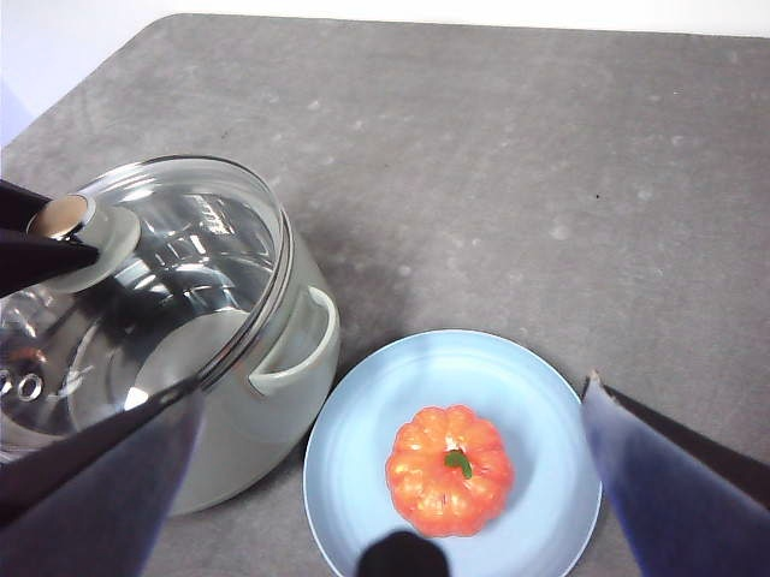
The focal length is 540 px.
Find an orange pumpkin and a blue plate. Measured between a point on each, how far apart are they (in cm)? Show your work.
Orange pumpkin: pixel (448, 469), depth ≈ 32.7 cm
Blue plate: pixel (483, 372), depth ≈ 41.7 cm
Offset across the image ≈ 5.7 cm
Depth offset = 41.7 - 32.7 = 9.0 cm
Total distance = √(offset across the image² + depth offset²) = √(5.7² + 9.0²) = 10.7 cm
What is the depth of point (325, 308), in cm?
35.0
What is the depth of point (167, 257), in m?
0.463
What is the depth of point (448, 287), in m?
0.479
